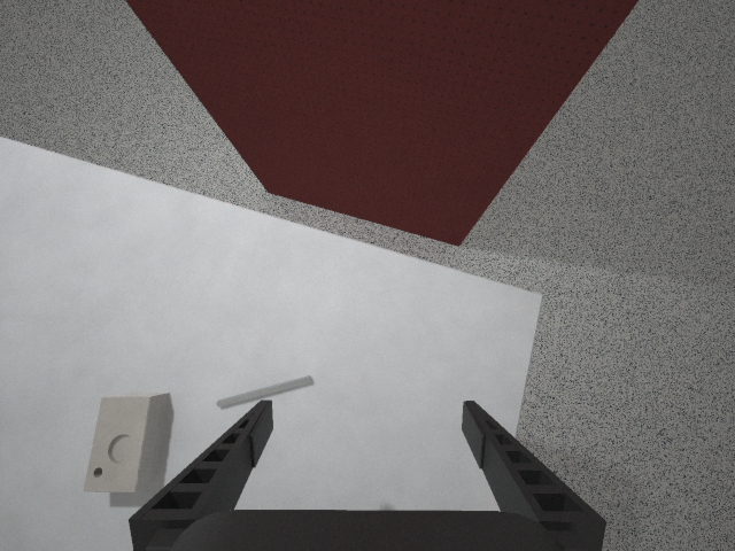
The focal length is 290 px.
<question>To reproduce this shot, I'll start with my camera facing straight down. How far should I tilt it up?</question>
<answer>Roughly 15 deg</answer>
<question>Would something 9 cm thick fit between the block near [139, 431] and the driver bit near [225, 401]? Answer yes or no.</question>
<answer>No</answer>
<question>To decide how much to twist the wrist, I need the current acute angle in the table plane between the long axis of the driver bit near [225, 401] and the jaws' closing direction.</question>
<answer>Roughly 15 deg</answer>
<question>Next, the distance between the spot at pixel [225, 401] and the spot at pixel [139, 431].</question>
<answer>Roughly 6 cm</answer>
